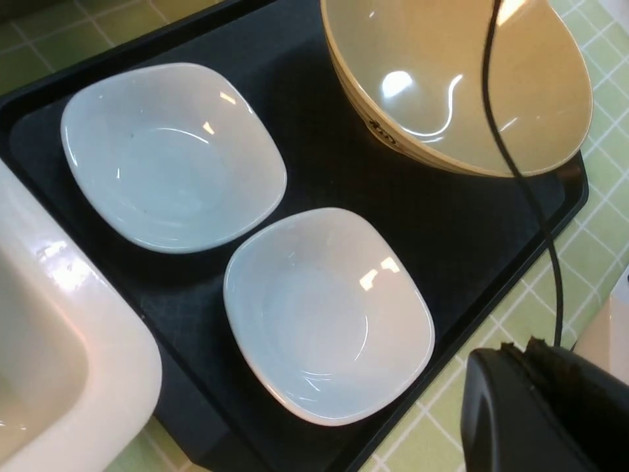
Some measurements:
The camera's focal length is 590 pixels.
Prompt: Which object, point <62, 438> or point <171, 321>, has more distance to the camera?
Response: Point <171, 321>.

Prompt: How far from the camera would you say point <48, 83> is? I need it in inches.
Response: 14.7 inches.

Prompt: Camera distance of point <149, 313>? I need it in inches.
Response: 13.5 inches.

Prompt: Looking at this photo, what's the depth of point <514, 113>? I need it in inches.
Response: 18.9 inches.

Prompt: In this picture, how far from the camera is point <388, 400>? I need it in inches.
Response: 13.7 inches.

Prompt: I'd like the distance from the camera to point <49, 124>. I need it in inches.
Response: 14.5 inches.

